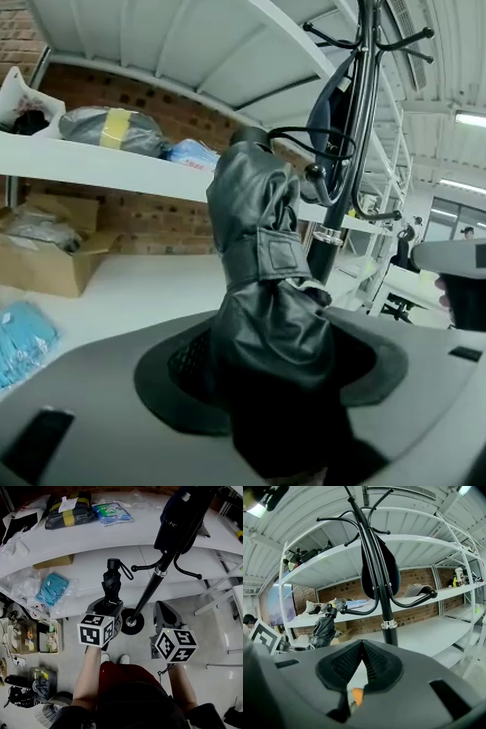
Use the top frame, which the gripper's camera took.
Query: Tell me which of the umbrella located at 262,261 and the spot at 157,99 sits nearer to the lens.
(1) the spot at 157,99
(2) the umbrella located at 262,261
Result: 2
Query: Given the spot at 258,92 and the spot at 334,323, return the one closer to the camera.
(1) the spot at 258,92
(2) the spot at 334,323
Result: 2
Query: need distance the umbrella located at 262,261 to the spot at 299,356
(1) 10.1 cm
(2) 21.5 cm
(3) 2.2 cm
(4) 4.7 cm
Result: 4
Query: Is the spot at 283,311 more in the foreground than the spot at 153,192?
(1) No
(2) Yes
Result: 2
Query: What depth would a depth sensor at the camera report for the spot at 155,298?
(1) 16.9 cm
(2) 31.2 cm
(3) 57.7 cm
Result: 3
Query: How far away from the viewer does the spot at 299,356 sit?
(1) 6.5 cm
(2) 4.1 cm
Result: 1
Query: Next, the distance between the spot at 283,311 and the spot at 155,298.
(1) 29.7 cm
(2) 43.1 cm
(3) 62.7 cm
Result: 3
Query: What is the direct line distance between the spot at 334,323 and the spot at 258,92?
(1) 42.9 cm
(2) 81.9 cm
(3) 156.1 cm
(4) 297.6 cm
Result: 2
